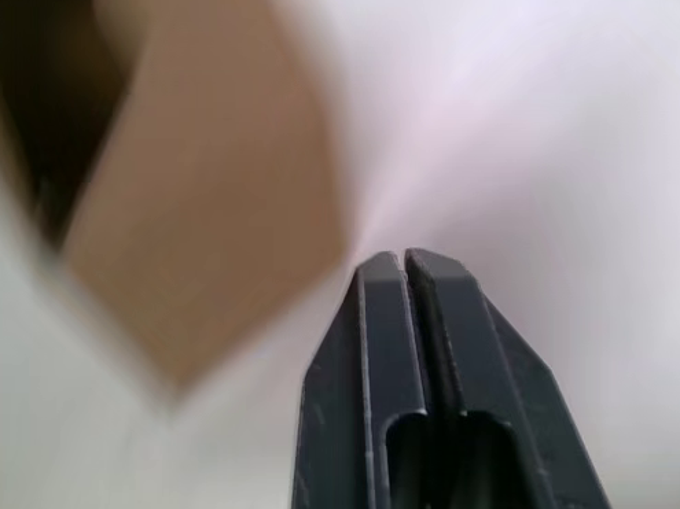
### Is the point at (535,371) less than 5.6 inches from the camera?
yes

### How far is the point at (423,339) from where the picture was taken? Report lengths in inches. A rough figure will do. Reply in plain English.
It's about 3 inches away.

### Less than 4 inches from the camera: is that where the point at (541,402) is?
yes

